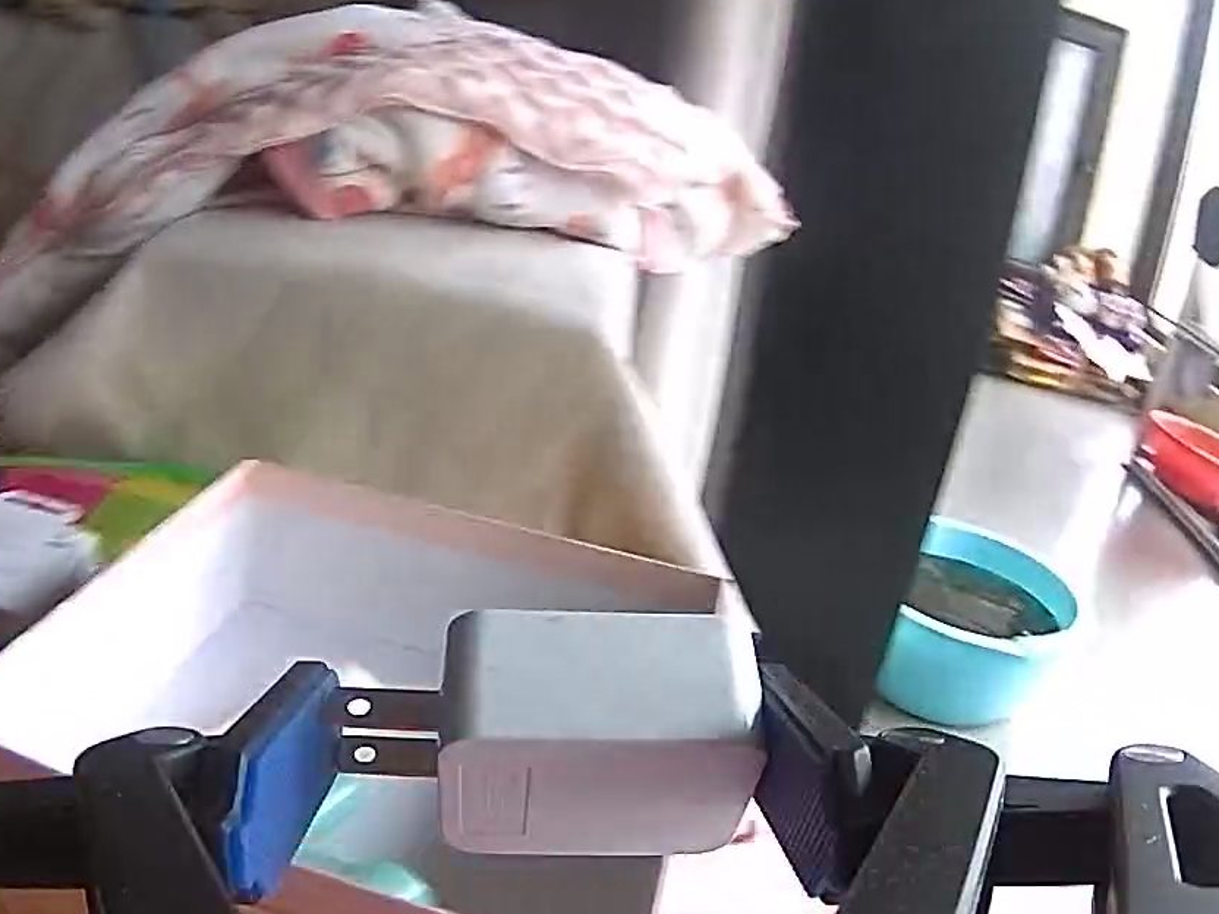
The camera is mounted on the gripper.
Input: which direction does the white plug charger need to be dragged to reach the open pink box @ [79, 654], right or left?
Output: Left
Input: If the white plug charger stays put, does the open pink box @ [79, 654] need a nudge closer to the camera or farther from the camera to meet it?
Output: Closer
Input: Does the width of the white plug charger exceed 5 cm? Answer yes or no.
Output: No
